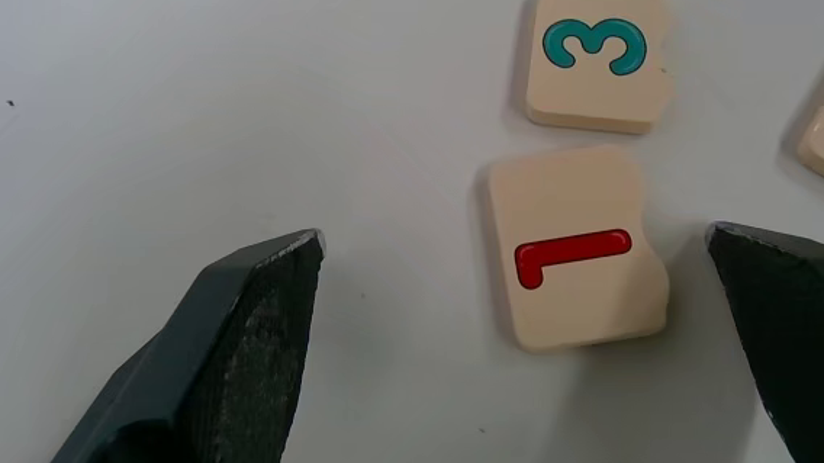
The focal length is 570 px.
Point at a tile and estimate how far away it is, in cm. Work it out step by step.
Pixel: (585, 275)
Opposite edges: (562, 151), (597, 342)
Size in the image = √((597 - 562)² + (342 - 151)²) = 194 px
True size ≈ 3.5 cm
Distance from the camera = focal length · true size / size in the image = 570 · 3.5 / 194 = 10.3 cm
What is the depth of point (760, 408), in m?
0.092
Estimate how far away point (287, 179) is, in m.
0.111
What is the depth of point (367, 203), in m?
0.109
